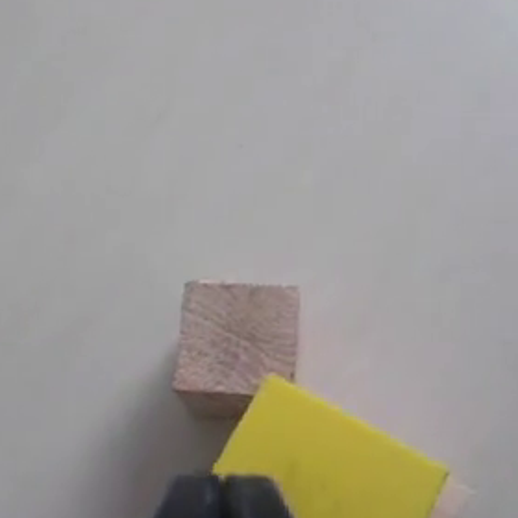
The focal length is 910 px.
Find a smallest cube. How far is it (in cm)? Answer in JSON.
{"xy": [237, 332], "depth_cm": 37.4}
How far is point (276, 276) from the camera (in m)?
0.43
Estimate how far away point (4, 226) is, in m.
0.46
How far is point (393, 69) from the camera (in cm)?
46.8
